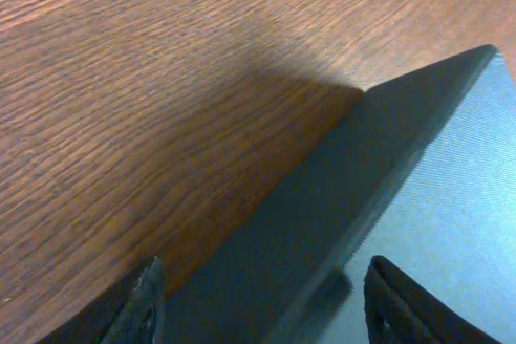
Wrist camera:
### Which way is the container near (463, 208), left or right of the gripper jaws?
right

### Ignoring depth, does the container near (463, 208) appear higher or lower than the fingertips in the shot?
higher

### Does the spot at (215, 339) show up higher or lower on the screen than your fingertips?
lower

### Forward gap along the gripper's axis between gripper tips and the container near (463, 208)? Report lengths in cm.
4.1

